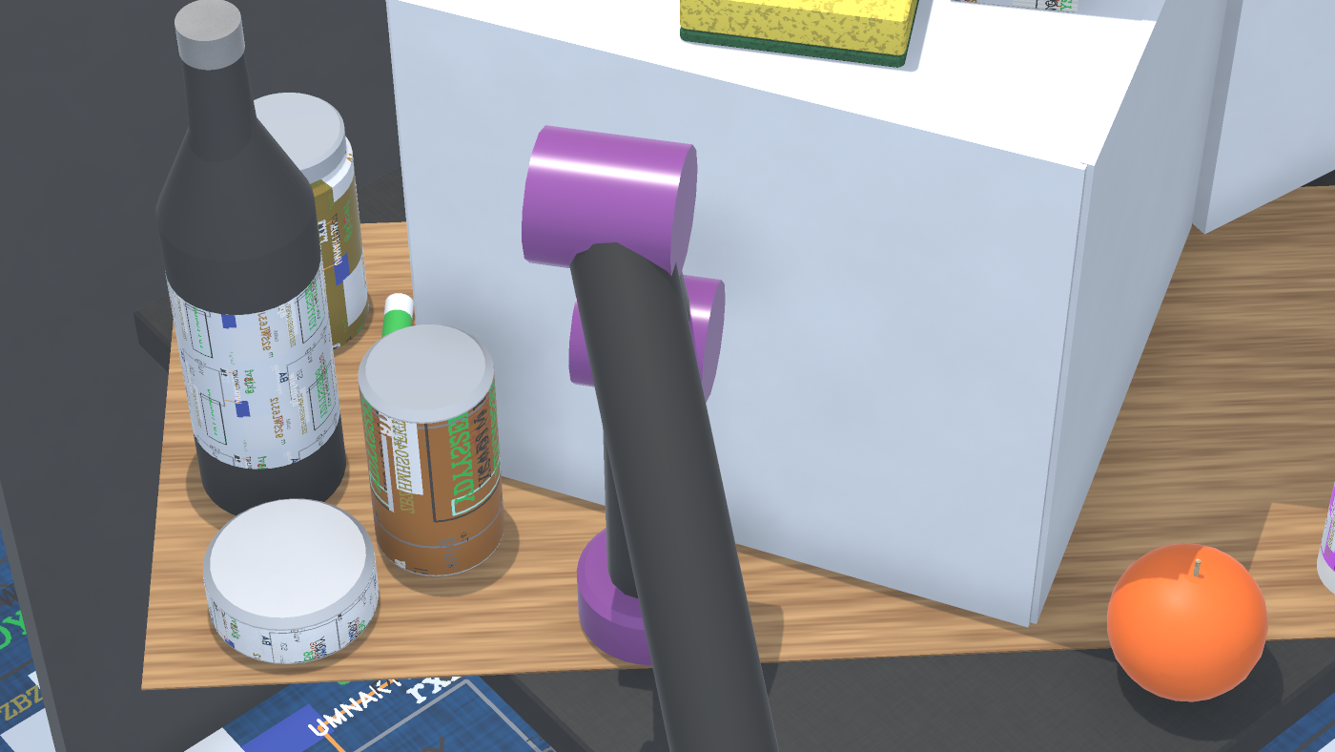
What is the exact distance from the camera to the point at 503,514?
5.125 ft

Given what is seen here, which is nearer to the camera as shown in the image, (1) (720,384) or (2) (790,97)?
(2) (790,97)

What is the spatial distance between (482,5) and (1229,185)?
51.1cm

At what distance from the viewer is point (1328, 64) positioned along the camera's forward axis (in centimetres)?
168.5

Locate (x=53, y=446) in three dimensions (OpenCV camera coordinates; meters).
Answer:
(-0.409, 0.047, 2.047)

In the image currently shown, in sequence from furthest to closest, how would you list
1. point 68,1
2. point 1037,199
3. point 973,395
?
1. point 68,1
2. point 973,395
3. point 1037,199

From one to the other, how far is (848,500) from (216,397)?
0.316 metres

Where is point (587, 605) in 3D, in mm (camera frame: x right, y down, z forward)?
(-39, 112, 1503)

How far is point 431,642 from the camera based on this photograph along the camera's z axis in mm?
1525

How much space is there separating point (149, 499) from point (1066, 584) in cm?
82.1

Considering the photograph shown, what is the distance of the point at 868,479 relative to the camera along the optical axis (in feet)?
4.912

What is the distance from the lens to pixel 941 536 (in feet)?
4.942

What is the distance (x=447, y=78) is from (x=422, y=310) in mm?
161

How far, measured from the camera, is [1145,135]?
4.731 feet

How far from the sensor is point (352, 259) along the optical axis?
1.629 metres

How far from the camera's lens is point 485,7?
1.386 m

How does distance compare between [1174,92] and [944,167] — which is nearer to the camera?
[944,167]

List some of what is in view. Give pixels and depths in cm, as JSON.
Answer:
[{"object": "can", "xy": [291, 580], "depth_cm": 150.8}]
